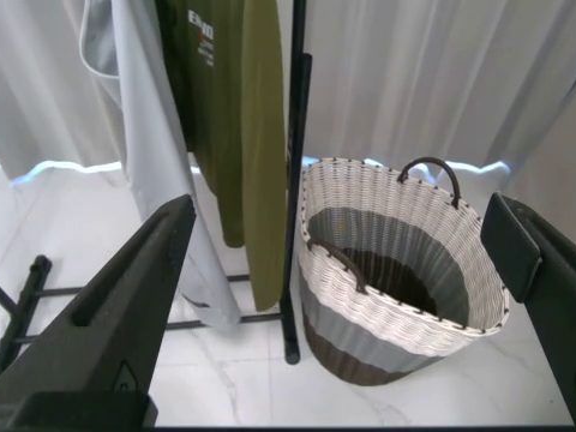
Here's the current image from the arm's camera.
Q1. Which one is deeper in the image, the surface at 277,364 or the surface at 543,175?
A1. surface at 543,175

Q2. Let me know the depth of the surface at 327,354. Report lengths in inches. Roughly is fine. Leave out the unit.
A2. 38

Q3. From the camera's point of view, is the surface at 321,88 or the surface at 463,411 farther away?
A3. surface at 321,88

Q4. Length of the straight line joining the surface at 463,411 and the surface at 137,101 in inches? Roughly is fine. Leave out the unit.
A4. 41

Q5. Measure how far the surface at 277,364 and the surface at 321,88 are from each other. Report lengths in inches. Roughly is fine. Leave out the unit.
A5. 36

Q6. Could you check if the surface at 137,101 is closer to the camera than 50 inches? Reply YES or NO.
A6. YES

